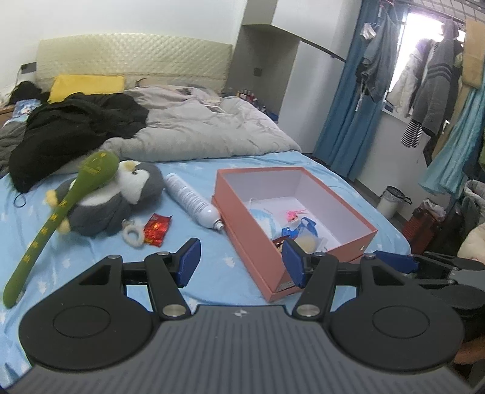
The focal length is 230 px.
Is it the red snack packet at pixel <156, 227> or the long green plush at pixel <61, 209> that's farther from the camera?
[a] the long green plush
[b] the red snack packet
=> b
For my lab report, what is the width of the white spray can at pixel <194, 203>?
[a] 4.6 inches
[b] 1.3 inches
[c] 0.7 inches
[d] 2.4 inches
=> d
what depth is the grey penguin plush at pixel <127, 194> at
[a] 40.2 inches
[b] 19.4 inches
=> b
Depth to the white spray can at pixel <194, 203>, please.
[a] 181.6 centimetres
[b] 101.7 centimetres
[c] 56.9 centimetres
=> c
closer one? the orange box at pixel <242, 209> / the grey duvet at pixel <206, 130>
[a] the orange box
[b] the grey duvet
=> a
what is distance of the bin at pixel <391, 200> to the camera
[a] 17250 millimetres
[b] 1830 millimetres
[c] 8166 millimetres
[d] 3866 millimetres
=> b
